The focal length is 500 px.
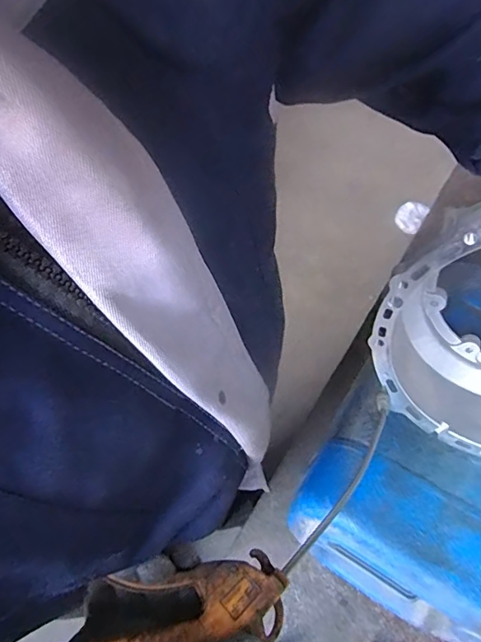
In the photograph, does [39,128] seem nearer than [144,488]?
Yes

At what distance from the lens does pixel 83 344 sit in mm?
157

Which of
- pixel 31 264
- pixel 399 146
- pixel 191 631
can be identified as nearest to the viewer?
pixel 31 264

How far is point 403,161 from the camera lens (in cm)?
183.0

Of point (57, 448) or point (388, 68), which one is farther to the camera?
point (388, 68)

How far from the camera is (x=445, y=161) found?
1.723 m

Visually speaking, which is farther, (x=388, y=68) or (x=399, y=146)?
(x=399, y=146)

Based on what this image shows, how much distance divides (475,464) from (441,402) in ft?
0.263

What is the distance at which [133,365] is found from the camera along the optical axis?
0.171 meters

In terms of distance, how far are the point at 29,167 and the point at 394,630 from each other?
79.8 cm

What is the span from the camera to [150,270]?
15.0 centimetres

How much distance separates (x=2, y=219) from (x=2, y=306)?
0.96 inches

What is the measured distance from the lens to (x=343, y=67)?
0.335 metres

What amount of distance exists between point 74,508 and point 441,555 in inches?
19.40

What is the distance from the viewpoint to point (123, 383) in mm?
168

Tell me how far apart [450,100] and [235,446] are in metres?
0.279

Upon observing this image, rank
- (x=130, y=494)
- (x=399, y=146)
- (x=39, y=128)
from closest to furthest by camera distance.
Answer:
(x=39, y=128), (x=130, y=494), (x=399, y=146)

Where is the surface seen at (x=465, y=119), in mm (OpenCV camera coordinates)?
(160, -143, 360)

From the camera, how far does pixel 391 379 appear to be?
0.576 metres

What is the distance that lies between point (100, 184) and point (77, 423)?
7.5 centimetres

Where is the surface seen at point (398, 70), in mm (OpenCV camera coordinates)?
(107, -170, 343)

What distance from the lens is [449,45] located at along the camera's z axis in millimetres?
328

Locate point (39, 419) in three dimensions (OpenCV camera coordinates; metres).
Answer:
(-0.060, 0.030, 0.146)
